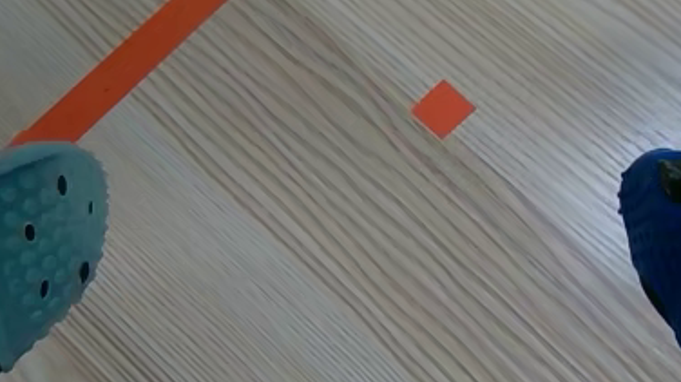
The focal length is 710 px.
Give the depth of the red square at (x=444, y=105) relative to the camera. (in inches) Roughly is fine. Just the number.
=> 12
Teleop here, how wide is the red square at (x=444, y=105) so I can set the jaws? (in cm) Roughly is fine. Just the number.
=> 2
